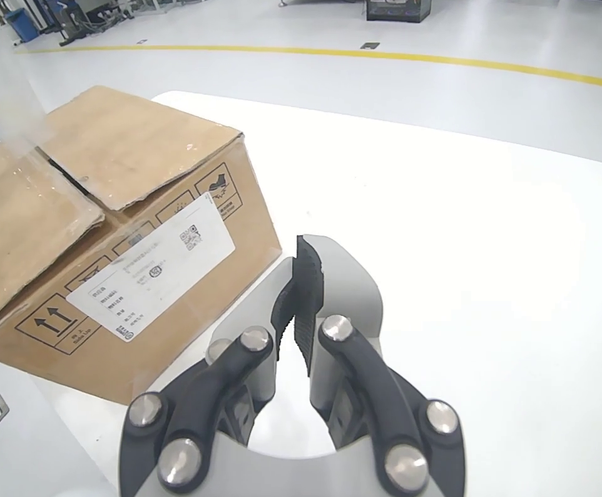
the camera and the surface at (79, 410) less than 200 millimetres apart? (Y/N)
N
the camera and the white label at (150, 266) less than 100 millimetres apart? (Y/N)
N
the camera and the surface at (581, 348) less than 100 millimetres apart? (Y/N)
N
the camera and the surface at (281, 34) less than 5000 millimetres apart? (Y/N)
Y
